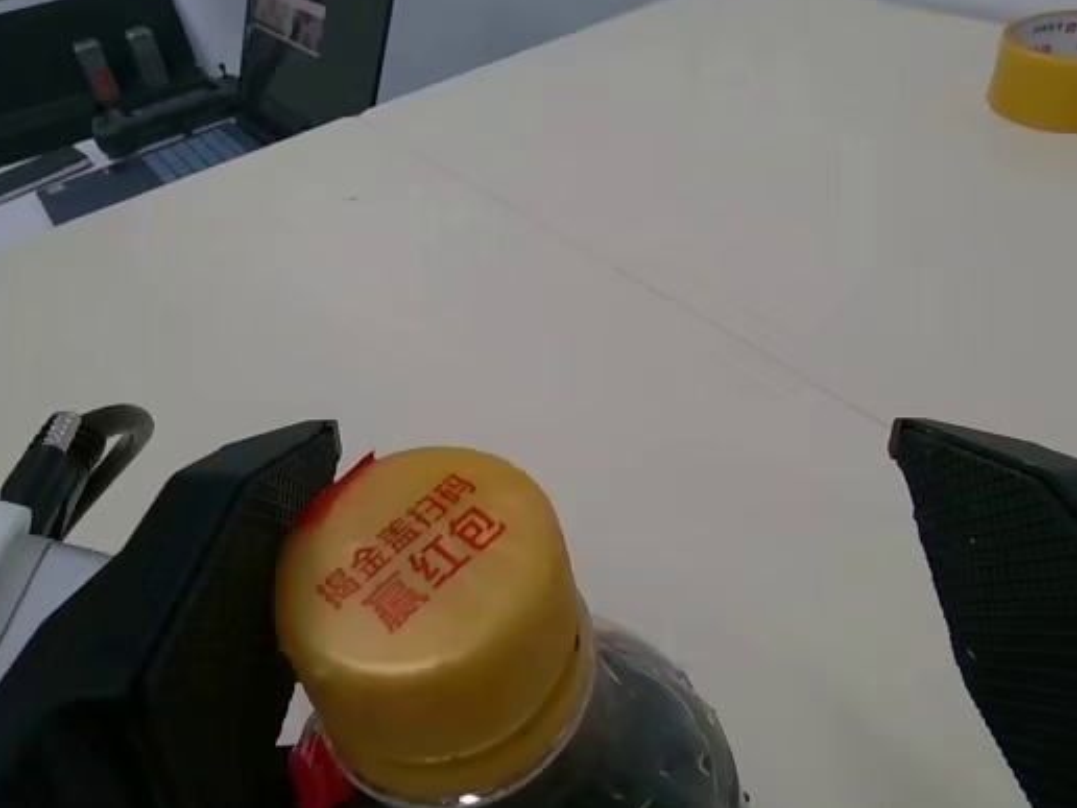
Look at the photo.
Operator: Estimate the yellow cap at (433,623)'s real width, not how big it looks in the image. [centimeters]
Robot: 2.5 cm or so.
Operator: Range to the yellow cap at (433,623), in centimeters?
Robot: Roughly 7.1 cm.
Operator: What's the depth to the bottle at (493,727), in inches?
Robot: The bottle at (493,727) sits about 2.8 in away.
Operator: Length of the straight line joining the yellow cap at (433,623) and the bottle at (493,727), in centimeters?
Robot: About 1.1 cm.
